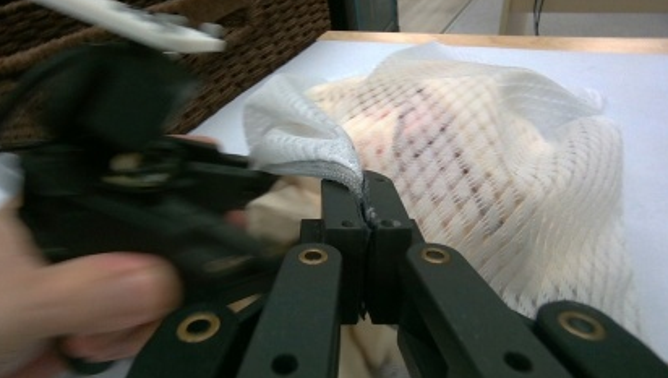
Input: does pixel (201,65) sit further than 0.51 m away from the lens
Output: Nope
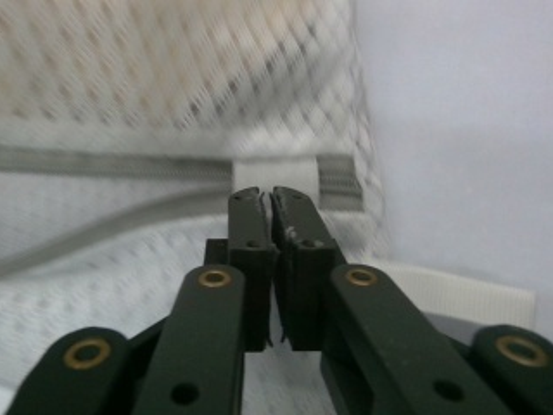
Input: does pixel (420,177) sit further than 0.3 m away from the lens
Output: Nope
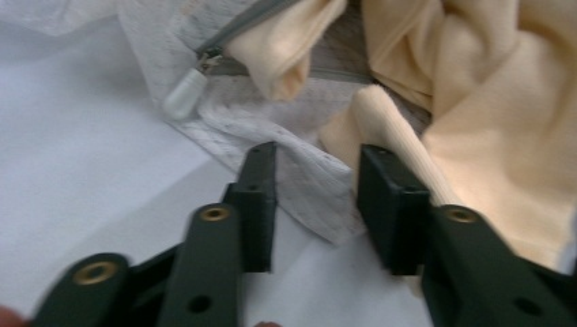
Input: does pixel (87,211) sit further than 0.29 m away from the lens
Output: Nope
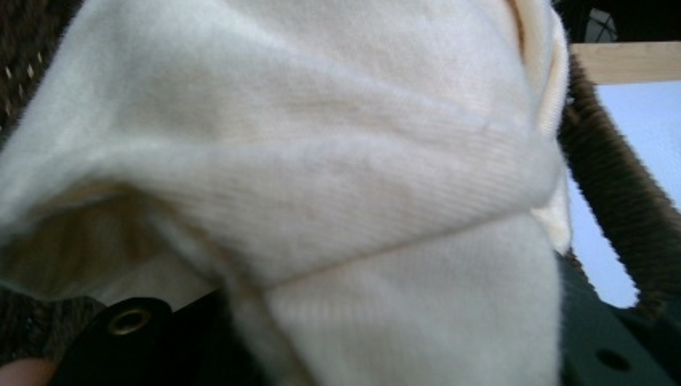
Input: does pixel (572,132) sit further than 0.09 m away from the lens
Output: Yep
